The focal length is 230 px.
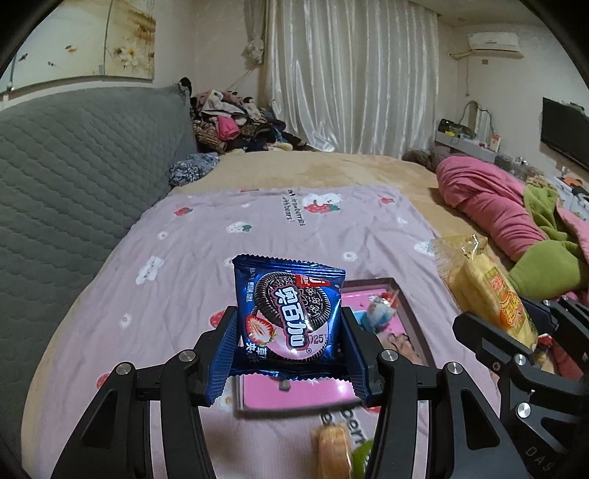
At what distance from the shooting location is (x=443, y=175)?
0.777 metres

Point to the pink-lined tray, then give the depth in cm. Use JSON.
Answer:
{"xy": [412, 317], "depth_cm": 35.7}

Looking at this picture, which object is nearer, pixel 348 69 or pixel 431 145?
pixel 348 69

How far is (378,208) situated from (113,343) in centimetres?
82.1

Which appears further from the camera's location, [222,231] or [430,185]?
[430,185]

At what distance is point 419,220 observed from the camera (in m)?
0.666

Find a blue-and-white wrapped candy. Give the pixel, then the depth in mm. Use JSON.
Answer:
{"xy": [379, 313], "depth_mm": 350}

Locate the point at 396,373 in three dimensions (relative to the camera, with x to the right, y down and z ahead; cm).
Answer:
(3.7, 4.3, 6.6)

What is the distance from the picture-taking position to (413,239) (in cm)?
58.1

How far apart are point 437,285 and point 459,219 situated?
478mm

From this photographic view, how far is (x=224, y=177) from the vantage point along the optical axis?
3.401 ft

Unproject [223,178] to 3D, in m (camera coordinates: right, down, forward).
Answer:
(-0.324, -0.358, 1.026)

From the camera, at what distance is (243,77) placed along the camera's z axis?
1887 millimetres

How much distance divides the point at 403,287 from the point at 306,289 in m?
0.404

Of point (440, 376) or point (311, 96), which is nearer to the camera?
point (440, 376)

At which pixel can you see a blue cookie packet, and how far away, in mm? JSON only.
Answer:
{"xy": [289, 317], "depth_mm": 107}

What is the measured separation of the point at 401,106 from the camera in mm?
2111

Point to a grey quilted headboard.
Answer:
[74, 177]

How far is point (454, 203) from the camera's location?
29.11 inches

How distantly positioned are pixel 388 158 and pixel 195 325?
60.63 inches

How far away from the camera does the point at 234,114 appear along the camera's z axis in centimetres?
151.9

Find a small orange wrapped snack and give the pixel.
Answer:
(333, 451)

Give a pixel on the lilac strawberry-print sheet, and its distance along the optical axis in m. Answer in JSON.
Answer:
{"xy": [177, 287], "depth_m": 0.441}
